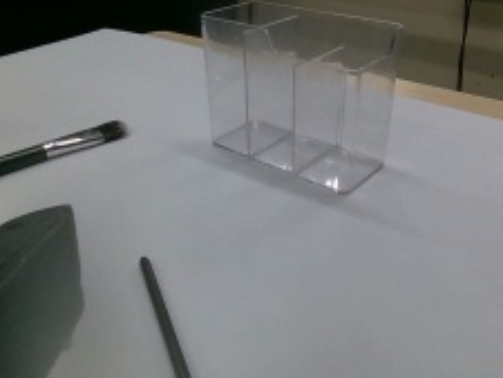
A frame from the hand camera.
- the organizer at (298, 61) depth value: 29.6 cm.
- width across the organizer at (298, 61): 13.1 cm.
